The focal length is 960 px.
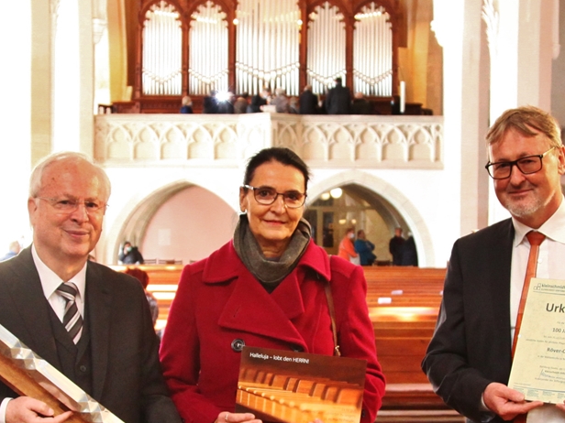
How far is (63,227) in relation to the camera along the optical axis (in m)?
2.30

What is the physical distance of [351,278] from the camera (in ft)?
8.35

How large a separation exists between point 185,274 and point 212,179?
1773cm

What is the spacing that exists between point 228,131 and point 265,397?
18.1 m

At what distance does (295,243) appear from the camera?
250cm

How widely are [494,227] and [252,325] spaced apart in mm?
692

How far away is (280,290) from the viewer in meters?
2.46

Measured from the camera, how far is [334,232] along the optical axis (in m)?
23.4

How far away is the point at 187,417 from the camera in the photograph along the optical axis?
2.38 m

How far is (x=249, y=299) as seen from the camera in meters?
2.44

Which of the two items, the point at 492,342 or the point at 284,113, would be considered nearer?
the point at 492,342

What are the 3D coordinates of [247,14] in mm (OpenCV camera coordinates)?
(-858, -4807, 23502)

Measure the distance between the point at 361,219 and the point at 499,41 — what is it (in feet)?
30.6

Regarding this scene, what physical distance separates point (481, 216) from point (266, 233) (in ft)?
55.0

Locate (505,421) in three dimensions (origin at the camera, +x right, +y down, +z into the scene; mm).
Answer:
(539, 508, 2304)

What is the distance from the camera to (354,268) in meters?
2.57

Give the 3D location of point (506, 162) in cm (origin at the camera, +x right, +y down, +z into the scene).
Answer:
(54, -12, 232)

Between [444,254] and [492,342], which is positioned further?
[444,254]

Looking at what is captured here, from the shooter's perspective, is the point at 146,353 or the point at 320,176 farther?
the point at 320,176

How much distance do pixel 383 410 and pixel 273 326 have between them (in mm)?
5509

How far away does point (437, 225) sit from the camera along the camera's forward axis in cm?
1994
